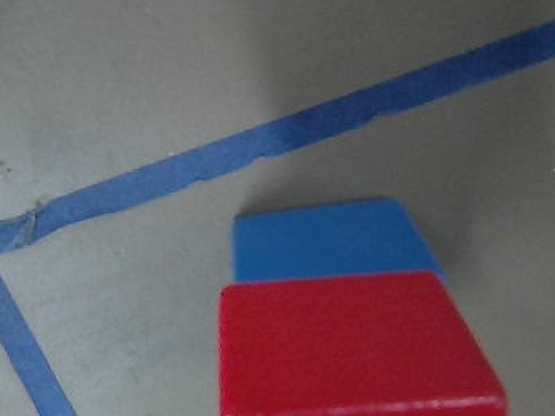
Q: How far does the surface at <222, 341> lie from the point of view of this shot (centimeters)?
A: 14 cm
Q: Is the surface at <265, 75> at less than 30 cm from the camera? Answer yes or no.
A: yes
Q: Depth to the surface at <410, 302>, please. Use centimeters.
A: 15 cm
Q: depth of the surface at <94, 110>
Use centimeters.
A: 20 cm
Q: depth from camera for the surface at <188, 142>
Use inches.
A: 8 in
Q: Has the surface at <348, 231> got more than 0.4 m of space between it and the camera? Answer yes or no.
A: no
